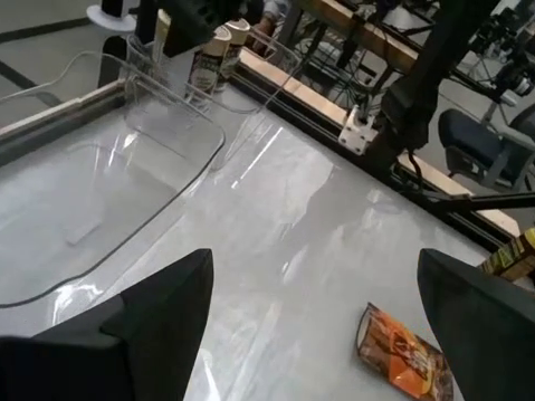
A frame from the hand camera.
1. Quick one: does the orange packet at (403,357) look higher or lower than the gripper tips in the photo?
The orange packet at (403,357) is lower in the photo.
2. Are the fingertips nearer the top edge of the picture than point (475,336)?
Yes.
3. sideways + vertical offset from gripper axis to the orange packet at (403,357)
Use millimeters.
The gripper should go 118 millimeters right and 237 millimeters down.
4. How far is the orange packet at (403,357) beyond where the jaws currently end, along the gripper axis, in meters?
Estimated 0.217 meters.
